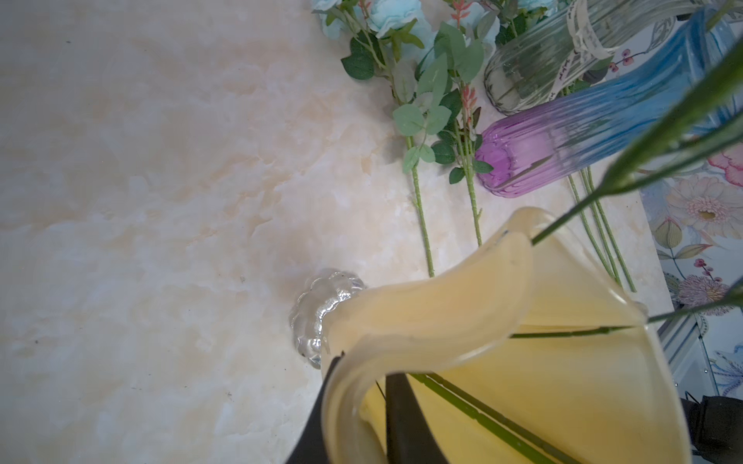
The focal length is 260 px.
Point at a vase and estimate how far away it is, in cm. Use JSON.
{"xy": [545, 142], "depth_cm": 30.1}
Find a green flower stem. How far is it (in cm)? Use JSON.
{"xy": [623, 265], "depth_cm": 51.0}
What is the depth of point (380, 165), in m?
0.32
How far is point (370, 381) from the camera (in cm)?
8.1
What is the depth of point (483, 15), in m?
0.34
